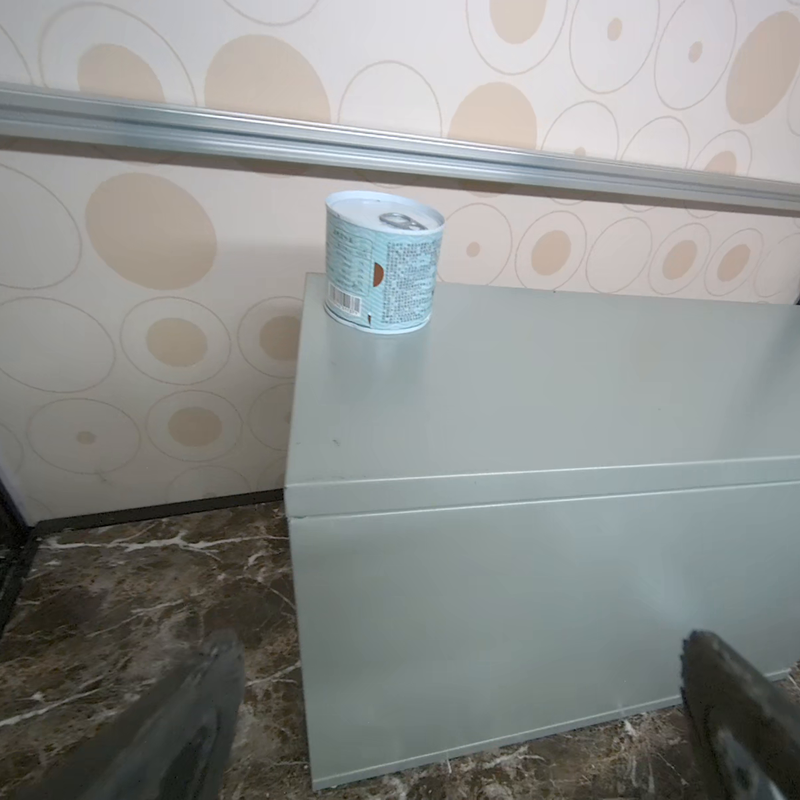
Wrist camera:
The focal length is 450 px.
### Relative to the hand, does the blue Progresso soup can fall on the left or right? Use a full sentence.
The blue Progresso soup can is positioned to the gripper's left.

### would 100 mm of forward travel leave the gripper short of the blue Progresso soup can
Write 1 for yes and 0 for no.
1

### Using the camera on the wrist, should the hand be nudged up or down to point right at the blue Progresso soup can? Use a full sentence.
Pointing the TCP at the blue Progresso soup can means moving it in the image up.

